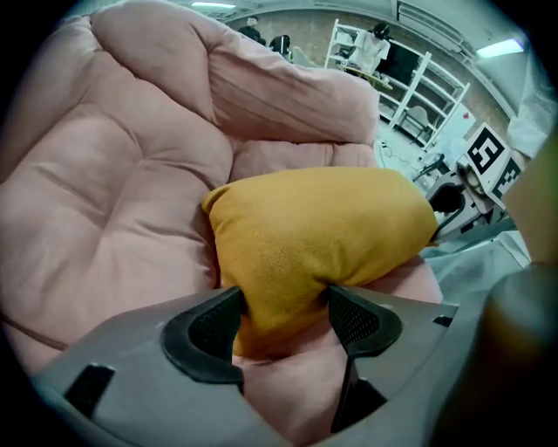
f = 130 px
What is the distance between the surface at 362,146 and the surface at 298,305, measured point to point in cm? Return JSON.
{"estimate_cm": 36.4}
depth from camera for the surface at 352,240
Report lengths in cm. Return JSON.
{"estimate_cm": 9.2}
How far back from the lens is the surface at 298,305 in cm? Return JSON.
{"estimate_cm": 8.4}
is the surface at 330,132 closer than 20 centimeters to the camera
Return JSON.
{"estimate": false}
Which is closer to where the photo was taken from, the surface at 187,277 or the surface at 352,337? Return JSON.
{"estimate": "surface at 352,337"}
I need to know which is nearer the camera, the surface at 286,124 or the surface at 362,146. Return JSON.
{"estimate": "surface at 286,124"}
